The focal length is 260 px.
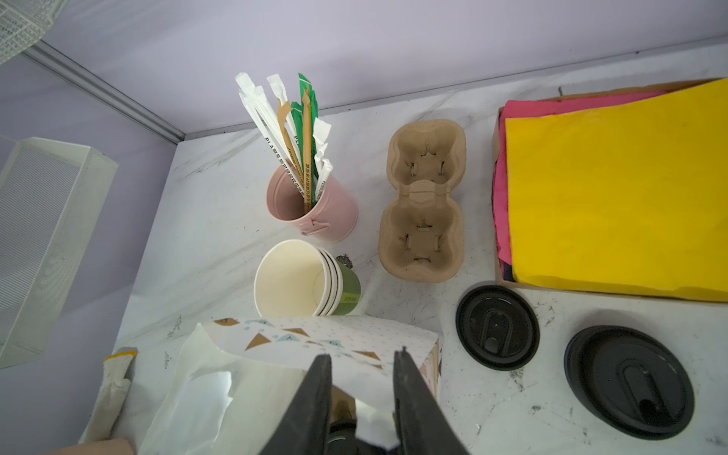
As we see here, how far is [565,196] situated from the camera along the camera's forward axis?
0.29 meters

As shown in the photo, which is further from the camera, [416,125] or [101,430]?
[101,430]

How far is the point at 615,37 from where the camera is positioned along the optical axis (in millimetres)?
345

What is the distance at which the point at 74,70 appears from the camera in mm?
512

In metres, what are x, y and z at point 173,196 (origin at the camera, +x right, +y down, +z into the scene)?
(-0.448, -0.053, 0.617)

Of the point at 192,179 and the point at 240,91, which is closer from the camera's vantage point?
the point at 240,91

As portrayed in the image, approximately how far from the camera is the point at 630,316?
270 millimetres

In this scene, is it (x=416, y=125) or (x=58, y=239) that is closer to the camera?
(x=416, y=125)

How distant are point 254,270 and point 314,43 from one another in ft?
1.23

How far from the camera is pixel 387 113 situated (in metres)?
0.46

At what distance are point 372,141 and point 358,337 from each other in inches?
13.45

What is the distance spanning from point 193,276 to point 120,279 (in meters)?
0.21

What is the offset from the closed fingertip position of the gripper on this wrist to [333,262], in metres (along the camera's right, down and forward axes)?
(-0.028, -0.007, 0.189)

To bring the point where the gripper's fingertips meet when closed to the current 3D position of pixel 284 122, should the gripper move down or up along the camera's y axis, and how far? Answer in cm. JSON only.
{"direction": "up", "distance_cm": 14.3}

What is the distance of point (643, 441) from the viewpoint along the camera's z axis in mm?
243

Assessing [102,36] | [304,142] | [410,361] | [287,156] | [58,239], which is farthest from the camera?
[102,36]

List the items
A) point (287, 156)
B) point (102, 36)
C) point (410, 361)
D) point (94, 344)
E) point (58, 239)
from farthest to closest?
point (94, 344) > point (102, 36) > point (58, 239) > point (287, 156) > point (410, 361)

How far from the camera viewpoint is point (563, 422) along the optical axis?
0.872 feet

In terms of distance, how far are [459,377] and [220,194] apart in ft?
1.79

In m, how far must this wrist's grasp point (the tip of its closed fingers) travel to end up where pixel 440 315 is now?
0.27

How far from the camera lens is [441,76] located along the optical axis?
43.6cm

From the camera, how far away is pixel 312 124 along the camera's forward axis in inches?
10.41

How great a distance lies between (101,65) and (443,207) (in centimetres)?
70.7

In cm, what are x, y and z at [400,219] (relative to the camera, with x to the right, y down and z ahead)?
(5.7, -0.1, 35.8)

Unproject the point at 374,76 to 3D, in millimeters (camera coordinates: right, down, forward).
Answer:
(26, -238, 453)

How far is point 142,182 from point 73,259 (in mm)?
252

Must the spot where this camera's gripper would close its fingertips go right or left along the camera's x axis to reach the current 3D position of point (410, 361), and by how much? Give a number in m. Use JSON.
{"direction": "right", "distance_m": 0.018}
